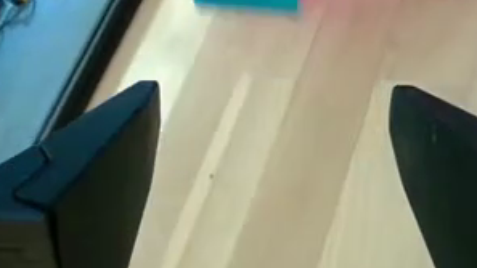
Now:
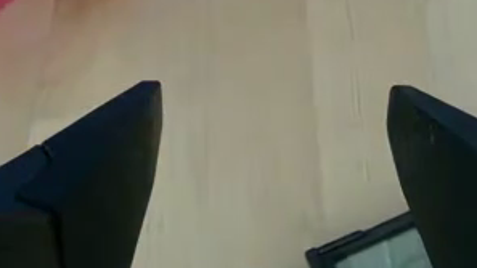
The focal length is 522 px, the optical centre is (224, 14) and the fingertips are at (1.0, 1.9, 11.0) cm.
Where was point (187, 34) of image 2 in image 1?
out of view
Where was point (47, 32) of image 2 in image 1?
out of view
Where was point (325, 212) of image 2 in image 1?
out of view
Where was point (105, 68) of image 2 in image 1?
[463, 42]
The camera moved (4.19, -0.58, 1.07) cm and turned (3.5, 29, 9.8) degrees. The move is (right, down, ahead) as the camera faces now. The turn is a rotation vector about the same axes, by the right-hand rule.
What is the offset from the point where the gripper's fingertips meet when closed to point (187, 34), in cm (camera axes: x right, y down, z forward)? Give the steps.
In image 1: out of view, so can't triangulate
Depth ≈ 24.9 cm
Right of the camera = (x − centre x) × depth / focal length = (187 − 224) × 24.9 / 522 = -1.8 cm
Down from the camera = (y − centre y) × depth / focal length = (34 − 14) × 24.9 / 522 = 1.0 cm
Offset = (right, down, depth) − fingertips = (-1.8, 1.0, 24.9) − (1.0, 1.9, 11.0) = (-2.8, -0.9, 13.9) cm
Between the fingers? no
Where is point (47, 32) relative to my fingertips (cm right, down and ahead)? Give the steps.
In image 1: out of view, so can't triangulate
Depth ≈ 28.2 cm
Right of the camera = (x − centre x) × depth / focal length = (47 − 224) × 28.2 / 522 = -9.6 cm
Down from the camera = (y − centre y) × depth / focal length = (32 − 14) × 28.2 / 522 = 1.0 cm
Offset = (right, down, depth) − fingertips = (-9.6, 1.0, 28.2) − (1.0, 1.9, 11.0) = (-10.6, -0.9, 17.2) cm
Between the fingers? no
